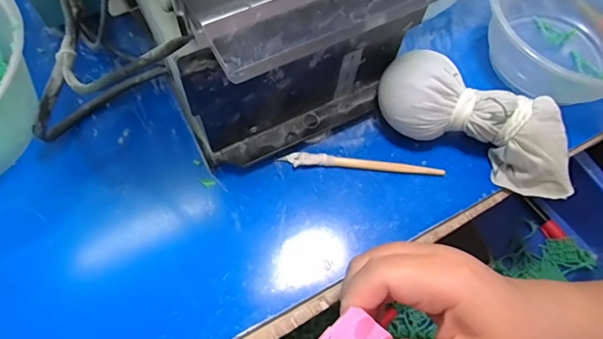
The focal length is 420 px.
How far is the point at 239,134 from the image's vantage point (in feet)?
0.944

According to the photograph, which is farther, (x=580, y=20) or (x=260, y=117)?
(x=580, y=20)

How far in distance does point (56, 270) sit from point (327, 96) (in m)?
0.216

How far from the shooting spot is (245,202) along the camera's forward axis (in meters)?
0.294

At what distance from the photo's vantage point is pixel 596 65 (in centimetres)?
34.1

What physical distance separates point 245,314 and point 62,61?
19.3cm

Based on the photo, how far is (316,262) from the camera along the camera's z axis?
28.0 centimetres

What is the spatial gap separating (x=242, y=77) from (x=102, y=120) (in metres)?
0.202

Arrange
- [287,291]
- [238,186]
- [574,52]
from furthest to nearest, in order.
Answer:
[574,52] → [238,186] → [287,291]

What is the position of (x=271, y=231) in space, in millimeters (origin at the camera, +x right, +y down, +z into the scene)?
(-20, 42, 287)

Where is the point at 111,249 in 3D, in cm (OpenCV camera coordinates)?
(-12.6, 5.2, 27.6)

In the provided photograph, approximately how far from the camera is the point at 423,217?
295mm

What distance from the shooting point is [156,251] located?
0.278 metres

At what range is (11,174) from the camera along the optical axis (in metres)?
0.296

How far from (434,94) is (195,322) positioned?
0.693ft

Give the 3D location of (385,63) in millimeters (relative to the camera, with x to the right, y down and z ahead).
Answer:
(60, -76, 299)

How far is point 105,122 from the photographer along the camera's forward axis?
1.036 ft

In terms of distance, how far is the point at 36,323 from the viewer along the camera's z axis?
0.257m

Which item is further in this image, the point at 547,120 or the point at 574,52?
the point at 574,52

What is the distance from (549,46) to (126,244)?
0.362m

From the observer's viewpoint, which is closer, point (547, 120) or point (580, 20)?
point (547, 120)

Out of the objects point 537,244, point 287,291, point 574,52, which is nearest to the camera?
point 287,291

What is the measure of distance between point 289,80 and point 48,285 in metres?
0.200
